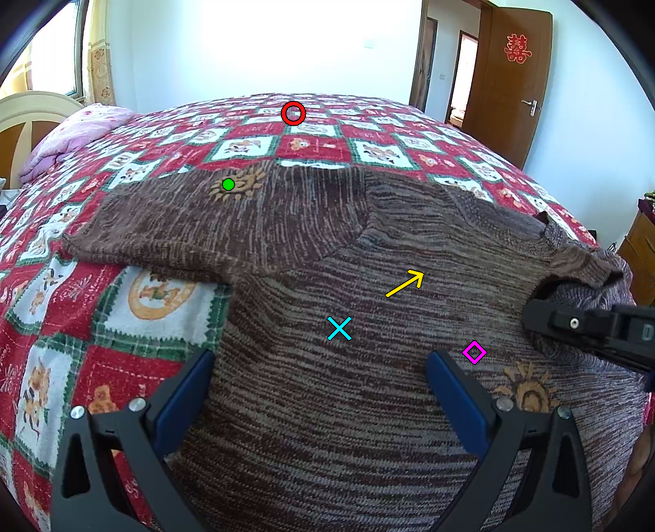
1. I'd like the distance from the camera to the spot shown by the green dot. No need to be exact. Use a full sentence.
The spot shown by the green dot has a depth from the camera of 0.21 meters.
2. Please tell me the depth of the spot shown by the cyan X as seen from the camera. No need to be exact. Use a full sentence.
Measured from the camera, the spot shown by the cyan X is 0.12 meters away.
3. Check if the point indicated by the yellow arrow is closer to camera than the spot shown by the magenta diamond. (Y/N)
N
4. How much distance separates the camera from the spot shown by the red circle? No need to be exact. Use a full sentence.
The spot shown by the red circle is at a depth of 0.50 meters.
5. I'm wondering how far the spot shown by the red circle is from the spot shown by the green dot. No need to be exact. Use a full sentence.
A string stretched from the spot shown by the green dot to the spot shown by the red circle would measure 0.42 meters.
